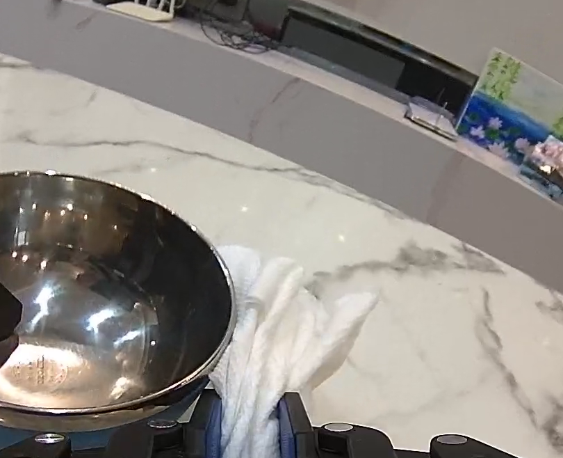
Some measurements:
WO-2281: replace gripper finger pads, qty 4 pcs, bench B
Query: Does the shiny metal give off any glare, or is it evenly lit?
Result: Yes, bright glare spots
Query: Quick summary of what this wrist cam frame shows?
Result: A gripper holds a white cloth beside a shiny metal bowl, above a white marbled surface, with a grey ledge holding a painting and other items behind.
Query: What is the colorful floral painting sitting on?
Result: The grey ledge at the back
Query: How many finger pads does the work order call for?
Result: 4 pcs
Query: How big is the depth gap between point (226,184) and the crumpled white paper towel at (290,319)? Round it.
Result: 27 cm.
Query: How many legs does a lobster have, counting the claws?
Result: Ten
